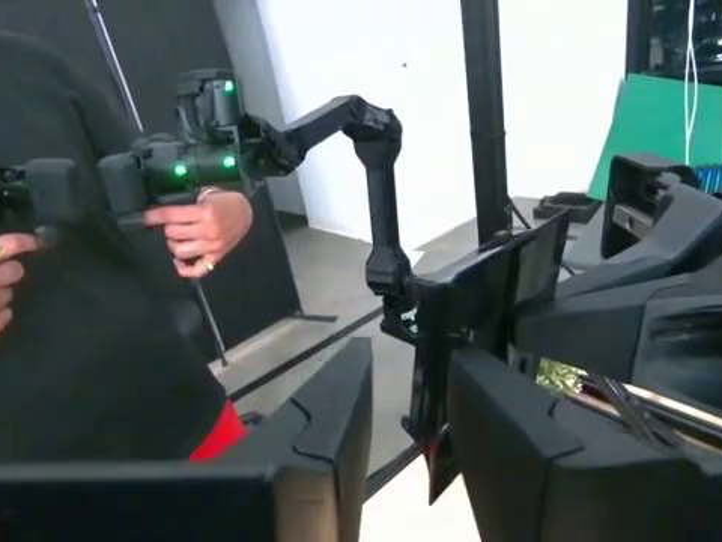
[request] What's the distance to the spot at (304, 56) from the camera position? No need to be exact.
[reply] Its depth is about 334 cm.
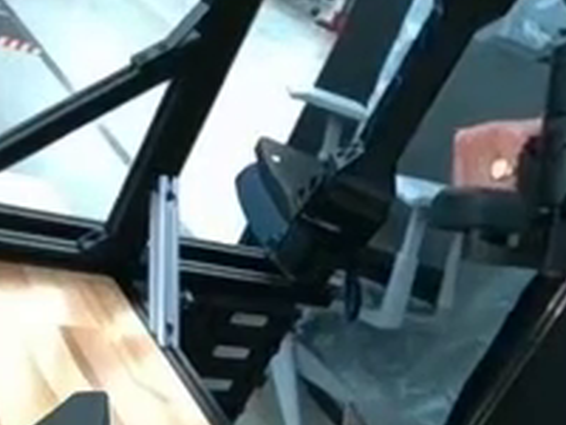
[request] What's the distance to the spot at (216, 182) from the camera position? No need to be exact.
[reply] Its depth is about 308 cm.
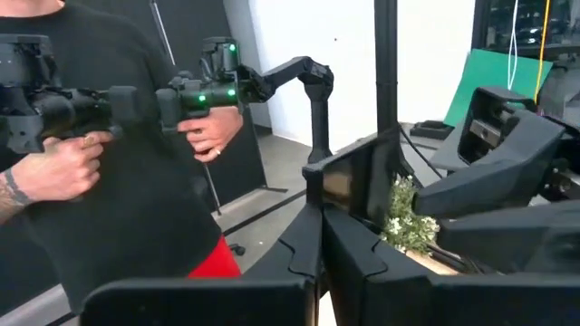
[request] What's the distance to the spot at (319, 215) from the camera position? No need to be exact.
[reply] Its depth is about 9 cm.
